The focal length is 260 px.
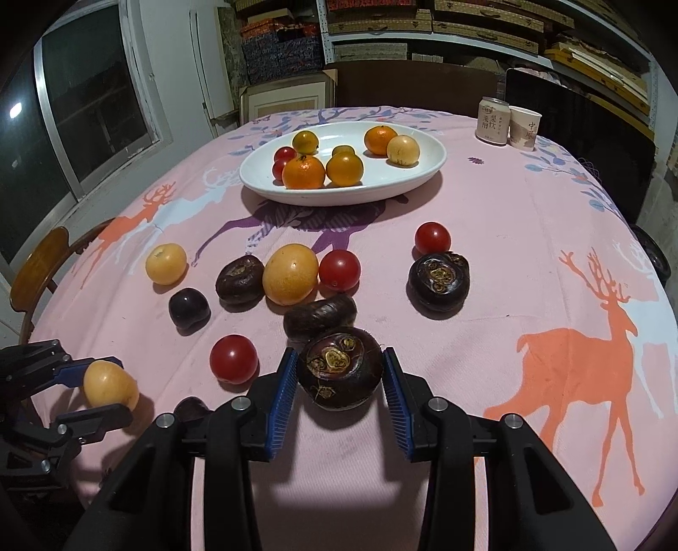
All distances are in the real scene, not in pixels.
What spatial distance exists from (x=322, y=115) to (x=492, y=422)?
68.1cm

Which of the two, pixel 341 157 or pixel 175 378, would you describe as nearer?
pixel 175 378

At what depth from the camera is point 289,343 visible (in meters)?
0.165

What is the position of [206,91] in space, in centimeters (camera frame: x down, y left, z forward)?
(-118.0, 80.4, 106.8)

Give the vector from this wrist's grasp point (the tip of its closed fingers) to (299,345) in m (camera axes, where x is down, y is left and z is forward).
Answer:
(-0.001, 0.027, 0.033)

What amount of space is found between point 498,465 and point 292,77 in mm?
1662

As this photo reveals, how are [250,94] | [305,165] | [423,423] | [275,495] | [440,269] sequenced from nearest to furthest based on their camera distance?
[423,423] < [275,495] < [440,269] < [305,165] < [250,94]

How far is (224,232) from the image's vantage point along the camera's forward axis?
0.830 ft

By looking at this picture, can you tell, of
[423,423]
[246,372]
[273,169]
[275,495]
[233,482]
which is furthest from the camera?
[273,169]

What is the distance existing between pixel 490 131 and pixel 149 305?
58.3 cm

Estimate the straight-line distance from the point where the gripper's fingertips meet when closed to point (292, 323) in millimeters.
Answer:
34

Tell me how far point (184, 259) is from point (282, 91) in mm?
1470

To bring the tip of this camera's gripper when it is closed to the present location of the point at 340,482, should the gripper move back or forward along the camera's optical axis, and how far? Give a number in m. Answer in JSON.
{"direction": "back", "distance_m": 0.024}

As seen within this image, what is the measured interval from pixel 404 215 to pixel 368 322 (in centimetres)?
12.4

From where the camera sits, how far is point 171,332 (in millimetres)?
178

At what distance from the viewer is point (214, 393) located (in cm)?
14.4

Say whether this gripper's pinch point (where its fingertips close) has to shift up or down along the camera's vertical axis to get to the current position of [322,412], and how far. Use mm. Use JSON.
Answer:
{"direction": "down", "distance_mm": 32}

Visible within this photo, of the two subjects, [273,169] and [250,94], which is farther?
[250,94]

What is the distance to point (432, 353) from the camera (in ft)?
0.487

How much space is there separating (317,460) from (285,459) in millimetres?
17

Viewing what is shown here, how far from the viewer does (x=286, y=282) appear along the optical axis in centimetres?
16.5

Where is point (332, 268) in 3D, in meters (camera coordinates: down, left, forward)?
(-0.014, 0.006, 0.174)

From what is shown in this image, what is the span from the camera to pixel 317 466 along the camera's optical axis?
0.369 ft

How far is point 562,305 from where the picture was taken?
15.2cm

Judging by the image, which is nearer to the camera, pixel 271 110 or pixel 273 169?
pixel 273 169

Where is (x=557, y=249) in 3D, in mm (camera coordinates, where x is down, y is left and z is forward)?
(-40, -213, 190)

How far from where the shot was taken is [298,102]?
117.6cm
